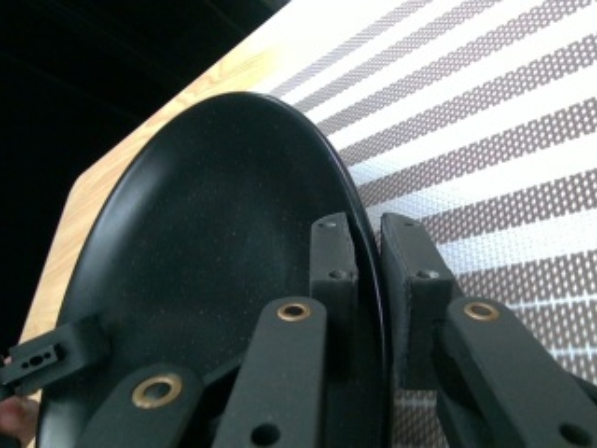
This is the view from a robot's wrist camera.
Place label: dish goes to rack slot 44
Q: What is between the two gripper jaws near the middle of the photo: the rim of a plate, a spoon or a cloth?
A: Rim
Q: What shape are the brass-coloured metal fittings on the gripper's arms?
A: They are round, like small rings.
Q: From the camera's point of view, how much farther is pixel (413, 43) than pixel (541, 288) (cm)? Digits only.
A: 7
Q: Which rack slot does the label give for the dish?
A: The label gives rack slot 44.
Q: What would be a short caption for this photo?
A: Robot gripper grasping a dark plate
